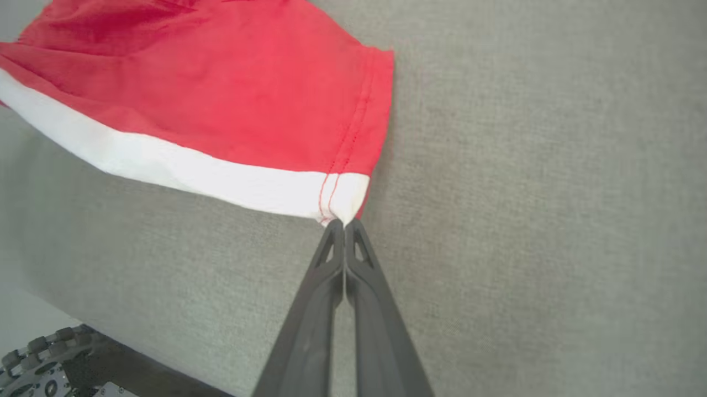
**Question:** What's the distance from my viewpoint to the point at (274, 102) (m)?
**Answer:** 0.199

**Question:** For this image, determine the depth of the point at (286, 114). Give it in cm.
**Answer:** 19.5

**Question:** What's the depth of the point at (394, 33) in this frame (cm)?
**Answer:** 20.4

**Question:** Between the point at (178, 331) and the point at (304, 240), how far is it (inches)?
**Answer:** 4.2

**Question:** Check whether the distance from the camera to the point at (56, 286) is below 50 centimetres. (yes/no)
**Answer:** Yes.

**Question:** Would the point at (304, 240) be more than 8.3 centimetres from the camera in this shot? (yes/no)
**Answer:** Yes.

